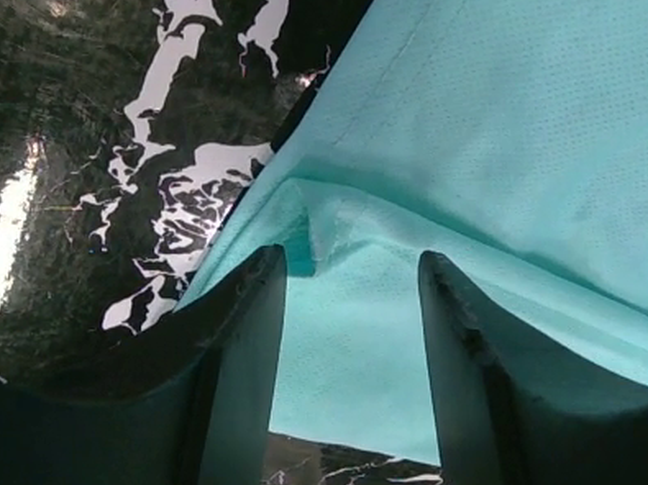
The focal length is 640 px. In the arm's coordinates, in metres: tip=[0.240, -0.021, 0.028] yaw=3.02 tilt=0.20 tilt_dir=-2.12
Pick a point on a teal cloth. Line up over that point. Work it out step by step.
Teal cloth: pixel (604, 94)
Spot straight below the gripper: (348, 231)
Offset right in the picture: about 0.058 m
Offset up in the picture: about 0.033 m
Picture right, in the arm's axes = (cos(yaw), sin(yaw)) = (cos(3.02), sin(3.02)) = (-0.993, 0.121)
Picture up, in the arm's axes = (-sin(yaw), cos(yaw)) = (-0.121, -0.993)
Move = offset right * picture right + offset up * picture up = 0.058 * (-0.993, 0.121) + 0.033 * (-0.121, -0.993) = (-0.062, -0.026) m
Target = tip + move = (0.240, -0.021) + (-0.062, -0.026) = (0.178, -0.047) m
Distance to move = sqrt((-0.062)^2 + (-0.026)^2) = 0.067 m
Lined up before the move (within 0.02 m)? 0.067 >= 0.02, so no
